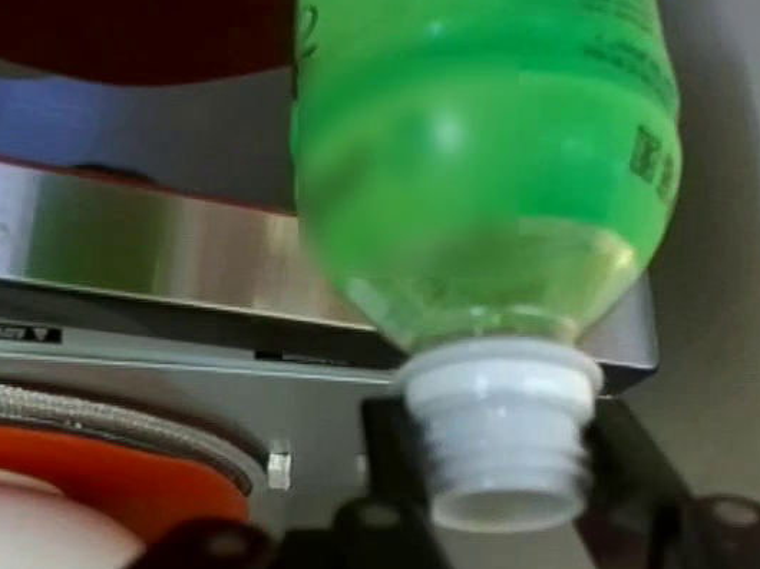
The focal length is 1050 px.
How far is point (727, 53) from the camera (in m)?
0.480
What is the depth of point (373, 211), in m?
0.162
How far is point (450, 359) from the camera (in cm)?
15.6
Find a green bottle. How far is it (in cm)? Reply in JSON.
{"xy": [489, 92], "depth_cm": 15.3}
